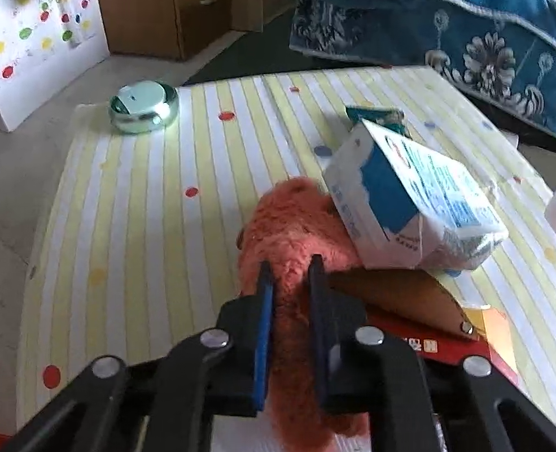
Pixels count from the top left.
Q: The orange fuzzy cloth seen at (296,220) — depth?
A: 16.0 cm.
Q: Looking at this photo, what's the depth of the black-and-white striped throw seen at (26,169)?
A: This photo doesn't show any black-and-white striped throw.
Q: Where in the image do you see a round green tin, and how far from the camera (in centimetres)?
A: (144,107), 27.9 cm
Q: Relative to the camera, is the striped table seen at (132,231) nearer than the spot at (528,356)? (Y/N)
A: N
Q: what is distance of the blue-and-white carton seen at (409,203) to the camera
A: About 13.3 cm from the camera.
